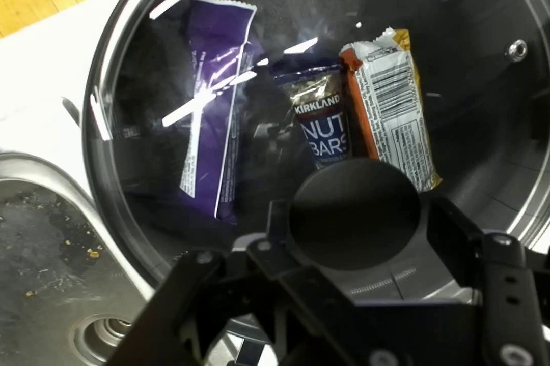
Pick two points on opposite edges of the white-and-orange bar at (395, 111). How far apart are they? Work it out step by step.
True span ≈ 3.9 cm
Endpoints: (359, 120), (422, 106)
Span in the image = sqrt((422 - 359)^2 + (120 - 106)^2) = 65 px
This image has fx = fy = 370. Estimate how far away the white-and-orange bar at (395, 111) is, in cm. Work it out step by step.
Distance = focal length * true span / span in the image = 370 * 3.9 / 65 = 22.2 cm
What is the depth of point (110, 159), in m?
0.221
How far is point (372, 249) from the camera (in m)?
0.166
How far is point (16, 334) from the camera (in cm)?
50.7
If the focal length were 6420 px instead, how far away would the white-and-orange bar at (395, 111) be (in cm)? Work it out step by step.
Distance = focal length * true span / span in the image = 6420 * 3.9 / 65 = 385.2 cm
